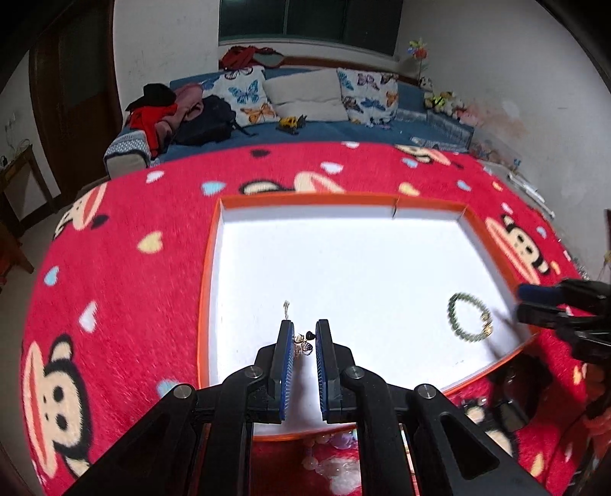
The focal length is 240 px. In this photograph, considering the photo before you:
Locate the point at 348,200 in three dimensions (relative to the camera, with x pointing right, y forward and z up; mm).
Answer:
(42, 224, 64)

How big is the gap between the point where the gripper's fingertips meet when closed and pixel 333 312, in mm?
47

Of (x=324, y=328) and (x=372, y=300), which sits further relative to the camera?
(x=372, y=300)

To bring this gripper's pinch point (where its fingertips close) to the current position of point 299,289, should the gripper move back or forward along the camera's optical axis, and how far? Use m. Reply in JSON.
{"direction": "forward", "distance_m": 0.051}

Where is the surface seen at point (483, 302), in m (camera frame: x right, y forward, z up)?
(0.183, 0.190, -0.038)

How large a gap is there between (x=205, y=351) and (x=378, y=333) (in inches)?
4.78

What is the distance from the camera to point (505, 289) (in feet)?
0.64

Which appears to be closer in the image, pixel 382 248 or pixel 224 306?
pixel 224 306

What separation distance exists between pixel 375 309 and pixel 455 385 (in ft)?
0.31

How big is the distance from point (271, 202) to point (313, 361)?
14.3cm

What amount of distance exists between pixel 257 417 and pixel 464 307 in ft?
0.68

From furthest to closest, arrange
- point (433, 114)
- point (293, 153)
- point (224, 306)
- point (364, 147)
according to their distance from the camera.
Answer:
point (433, 114) > point (364, 147) > point (293, 153) > point (224, 306)

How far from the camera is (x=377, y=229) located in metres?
0.23

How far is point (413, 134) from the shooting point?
1437mm

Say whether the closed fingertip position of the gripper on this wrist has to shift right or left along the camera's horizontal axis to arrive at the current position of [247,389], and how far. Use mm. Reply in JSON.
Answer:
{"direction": "left", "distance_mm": 18}

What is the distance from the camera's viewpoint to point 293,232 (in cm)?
21.9

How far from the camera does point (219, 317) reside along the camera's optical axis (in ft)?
0.52

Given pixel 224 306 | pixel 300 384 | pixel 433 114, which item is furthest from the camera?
pixel 433 114

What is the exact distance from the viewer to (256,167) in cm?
29.6

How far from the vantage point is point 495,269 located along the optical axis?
0.690ft

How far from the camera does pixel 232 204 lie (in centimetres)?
20.3

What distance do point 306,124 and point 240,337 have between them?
4.900 ft

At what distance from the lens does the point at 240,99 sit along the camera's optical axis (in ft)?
3.88

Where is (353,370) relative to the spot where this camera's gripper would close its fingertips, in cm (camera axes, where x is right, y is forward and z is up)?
(1.7, -5.7, -0.1)

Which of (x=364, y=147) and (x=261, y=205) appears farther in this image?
(x=364, y=147)

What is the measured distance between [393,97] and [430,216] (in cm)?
191.3

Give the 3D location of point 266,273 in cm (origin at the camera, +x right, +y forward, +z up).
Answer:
(-3.2, 18.8, -0.7)
